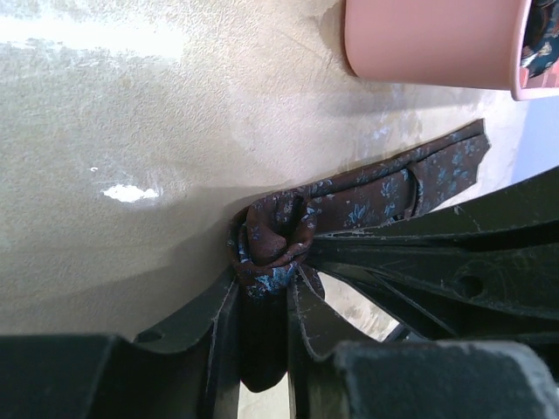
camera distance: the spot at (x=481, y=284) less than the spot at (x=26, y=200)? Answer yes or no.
No

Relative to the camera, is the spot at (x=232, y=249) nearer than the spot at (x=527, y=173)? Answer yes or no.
Yes

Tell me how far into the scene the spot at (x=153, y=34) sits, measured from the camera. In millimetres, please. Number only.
110

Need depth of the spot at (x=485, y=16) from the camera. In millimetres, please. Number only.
126

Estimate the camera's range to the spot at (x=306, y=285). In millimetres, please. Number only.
113

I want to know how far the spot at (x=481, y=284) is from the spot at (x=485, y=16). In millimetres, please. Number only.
99

